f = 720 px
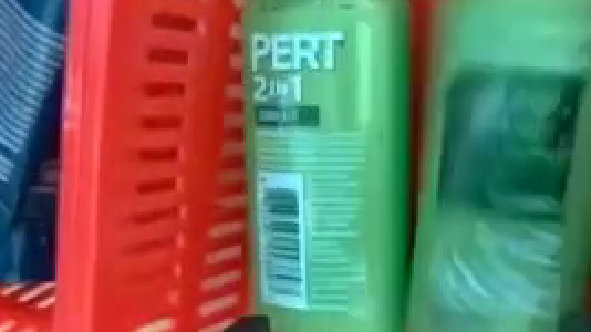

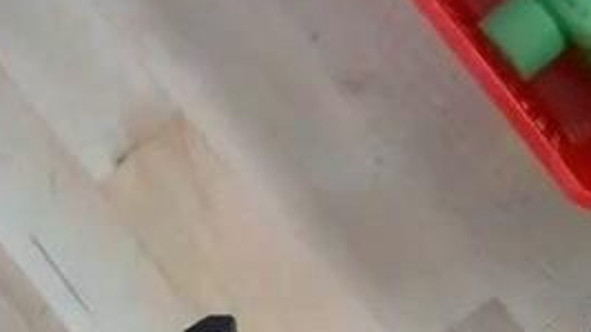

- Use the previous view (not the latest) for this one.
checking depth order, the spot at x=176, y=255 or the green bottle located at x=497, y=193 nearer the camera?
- The green bottle located at x=497, y=193.
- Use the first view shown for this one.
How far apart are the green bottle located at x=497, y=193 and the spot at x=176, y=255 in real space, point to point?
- 7.8 cm.
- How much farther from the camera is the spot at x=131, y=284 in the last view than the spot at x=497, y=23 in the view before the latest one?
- 13.9 cm.
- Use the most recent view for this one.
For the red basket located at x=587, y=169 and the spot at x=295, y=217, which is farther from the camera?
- The spot at x=295, y=217.
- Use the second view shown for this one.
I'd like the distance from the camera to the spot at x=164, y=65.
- 27.2 cm.
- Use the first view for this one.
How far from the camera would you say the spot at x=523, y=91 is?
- 13.4 cm.
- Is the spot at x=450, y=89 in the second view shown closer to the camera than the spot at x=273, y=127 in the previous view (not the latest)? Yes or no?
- No.
